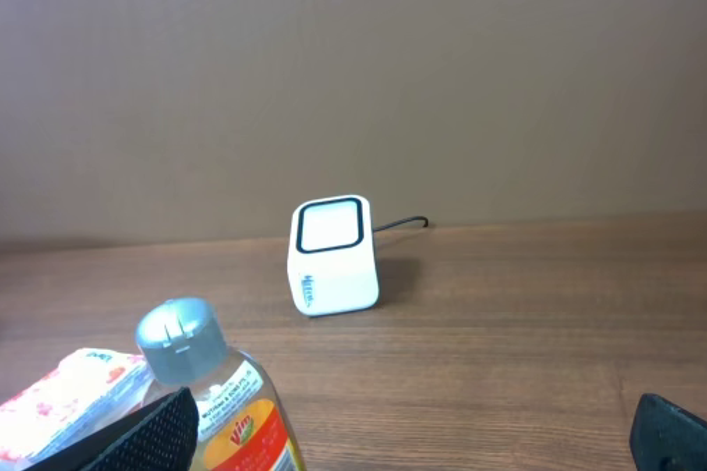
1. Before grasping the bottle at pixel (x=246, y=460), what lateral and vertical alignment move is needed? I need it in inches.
2.9 inches to the left, 3.8 inches down
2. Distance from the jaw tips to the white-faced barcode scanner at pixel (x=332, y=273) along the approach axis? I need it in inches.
13.0 inches
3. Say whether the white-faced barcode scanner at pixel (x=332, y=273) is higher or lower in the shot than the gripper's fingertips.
higher
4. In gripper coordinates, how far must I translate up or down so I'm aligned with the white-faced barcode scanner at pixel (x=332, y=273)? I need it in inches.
5.5 inches down
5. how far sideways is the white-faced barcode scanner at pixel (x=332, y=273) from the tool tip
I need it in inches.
3.3 inches to the left
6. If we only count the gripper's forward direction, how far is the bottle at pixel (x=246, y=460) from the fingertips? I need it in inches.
2.8 inches
